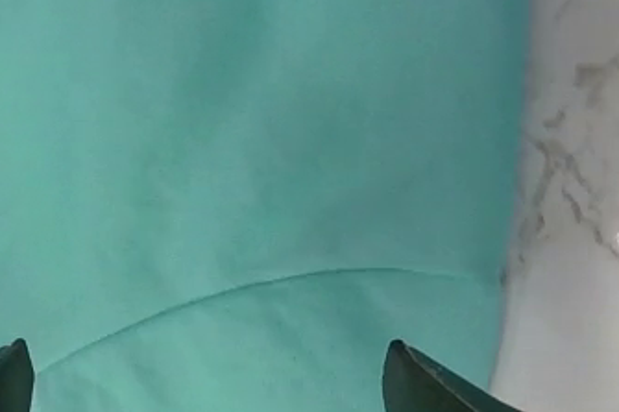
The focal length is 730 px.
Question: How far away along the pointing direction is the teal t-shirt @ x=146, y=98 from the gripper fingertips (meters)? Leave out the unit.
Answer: 0.098

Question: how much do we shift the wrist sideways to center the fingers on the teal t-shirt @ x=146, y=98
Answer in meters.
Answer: left by 0.018

